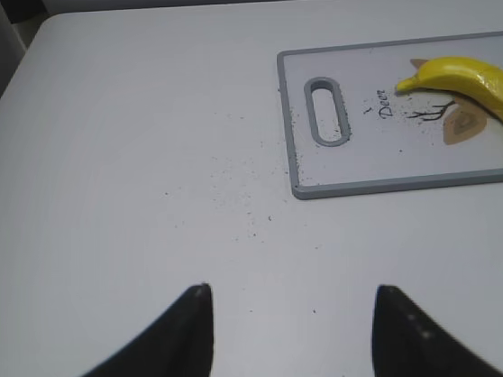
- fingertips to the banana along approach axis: 37.4 centimeters.
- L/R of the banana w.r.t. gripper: Right.
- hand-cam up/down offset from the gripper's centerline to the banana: 3.0 centimeters up.
